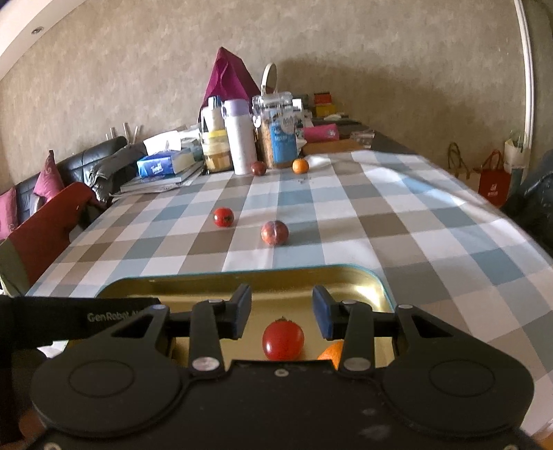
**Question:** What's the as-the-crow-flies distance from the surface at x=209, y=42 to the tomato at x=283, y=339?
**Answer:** Roughly 184.3 cm.

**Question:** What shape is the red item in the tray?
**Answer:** It is round.

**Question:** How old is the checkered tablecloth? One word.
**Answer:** Unknown

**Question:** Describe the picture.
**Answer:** A black gripper is over a tan tray holding a red and an orange round item, on a checkered table with more small round items, bottles, a jar and boxes toward the back.

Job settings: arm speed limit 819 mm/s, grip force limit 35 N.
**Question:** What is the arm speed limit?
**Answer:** 819 mm/s

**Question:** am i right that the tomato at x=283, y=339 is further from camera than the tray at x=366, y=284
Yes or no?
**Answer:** No.

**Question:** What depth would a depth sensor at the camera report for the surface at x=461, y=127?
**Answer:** Roughly 155.3 cm.

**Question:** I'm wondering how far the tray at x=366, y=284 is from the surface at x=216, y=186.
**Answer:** Roughly 45.8 cm.

